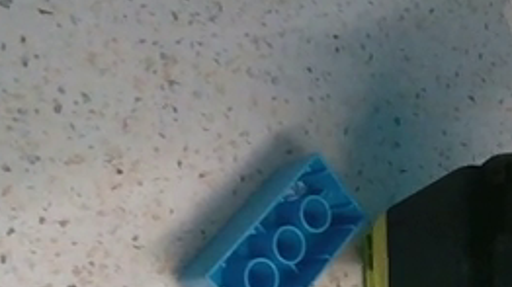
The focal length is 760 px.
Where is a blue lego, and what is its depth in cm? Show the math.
Pixel: (258, 266)
Edges: (239, 212), (312, 283)
Size in pixels = sqrt((312 - 239)^2 + (283 - 212)^2) = 102 px
True size: about 3.5 cm
Distance from the camera = focal length * true size / size in pixels = 760 * 3.5 / 102 = 26.1 cm
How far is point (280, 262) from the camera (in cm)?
25.7
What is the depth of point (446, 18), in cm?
35.0
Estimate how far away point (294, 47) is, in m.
0.295
